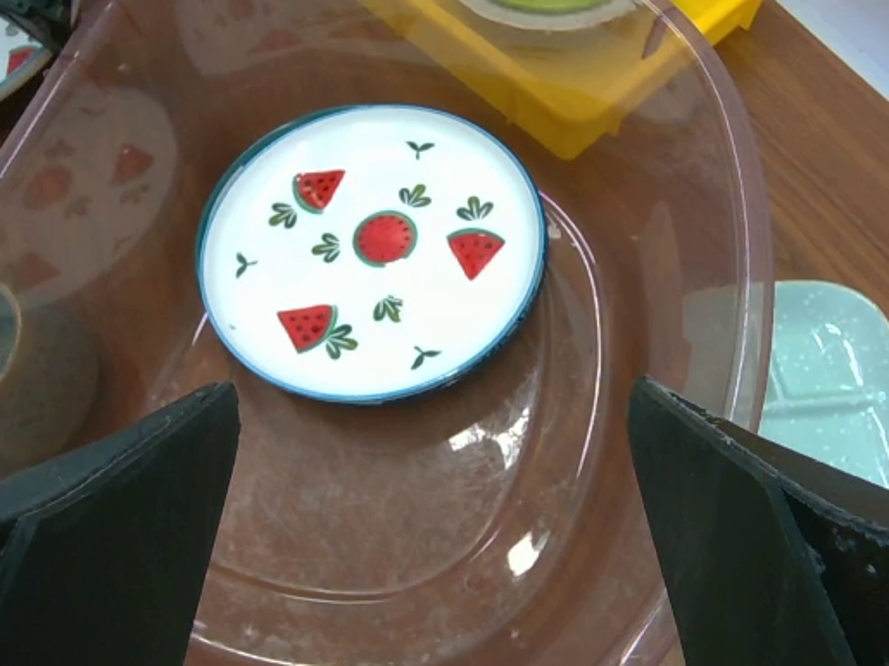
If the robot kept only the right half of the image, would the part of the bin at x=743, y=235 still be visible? yes
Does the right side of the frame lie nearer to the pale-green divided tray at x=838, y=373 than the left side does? yes
